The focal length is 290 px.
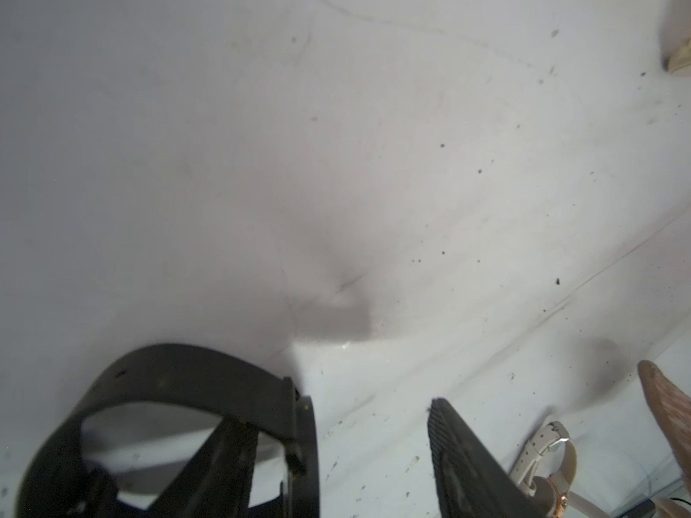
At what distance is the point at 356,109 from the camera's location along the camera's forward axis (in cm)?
7.7

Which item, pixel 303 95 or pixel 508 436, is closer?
pixel 303 95

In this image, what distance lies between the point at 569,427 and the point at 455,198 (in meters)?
0.21

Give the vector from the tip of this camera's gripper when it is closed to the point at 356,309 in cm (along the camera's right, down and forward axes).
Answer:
(0.2, -3.2, 0.5)

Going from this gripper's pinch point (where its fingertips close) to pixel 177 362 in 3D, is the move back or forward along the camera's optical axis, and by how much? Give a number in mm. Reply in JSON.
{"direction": "back", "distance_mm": 19}

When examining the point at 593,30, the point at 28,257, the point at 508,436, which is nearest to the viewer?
the point at 28,257

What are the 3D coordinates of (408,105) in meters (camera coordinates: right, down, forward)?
(0.018, -0.041, 0.081)

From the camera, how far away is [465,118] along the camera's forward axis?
0.289ft

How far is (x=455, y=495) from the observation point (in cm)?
8.0

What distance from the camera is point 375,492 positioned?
145 millimetres

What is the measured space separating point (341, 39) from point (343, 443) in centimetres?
13.4

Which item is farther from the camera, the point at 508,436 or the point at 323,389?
the point at 508,436

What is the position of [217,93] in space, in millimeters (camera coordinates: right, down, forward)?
(-29, -35, 65)

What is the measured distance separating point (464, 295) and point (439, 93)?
0.07 meters

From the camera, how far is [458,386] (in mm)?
137

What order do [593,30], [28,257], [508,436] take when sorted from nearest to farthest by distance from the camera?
[28,257]
[593,30]
[508,436]

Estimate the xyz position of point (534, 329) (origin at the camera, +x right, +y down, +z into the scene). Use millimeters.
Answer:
(94, 33, 143)

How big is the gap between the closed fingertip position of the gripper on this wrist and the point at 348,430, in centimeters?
3.1

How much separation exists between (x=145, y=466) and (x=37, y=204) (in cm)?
8.0

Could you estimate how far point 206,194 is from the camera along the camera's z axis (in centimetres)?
7.2

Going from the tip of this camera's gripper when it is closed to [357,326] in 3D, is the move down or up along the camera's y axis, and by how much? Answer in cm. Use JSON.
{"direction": "up", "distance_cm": 2.6}

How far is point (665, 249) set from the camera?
166 mm

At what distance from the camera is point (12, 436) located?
7.7 centimetres

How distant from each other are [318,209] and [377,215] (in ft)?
0.06

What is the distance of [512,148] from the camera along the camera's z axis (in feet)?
0.32

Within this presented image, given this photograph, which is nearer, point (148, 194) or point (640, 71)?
point (148, 194)
